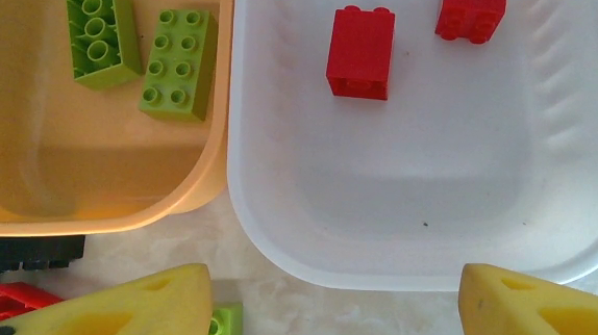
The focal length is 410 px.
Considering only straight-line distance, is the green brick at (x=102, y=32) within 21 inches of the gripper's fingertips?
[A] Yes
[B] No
A

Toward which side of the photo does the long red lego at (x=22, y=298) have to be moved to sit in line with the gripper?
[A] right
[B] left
A

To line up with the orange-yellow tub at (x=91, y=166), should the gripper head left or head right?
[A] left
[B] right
A

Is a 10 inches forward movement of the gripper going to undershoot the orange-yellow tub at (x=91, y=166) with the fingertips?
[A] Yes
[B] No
B

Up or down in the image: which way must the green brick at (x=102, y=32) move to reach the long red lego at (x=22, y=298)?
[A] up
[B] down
B

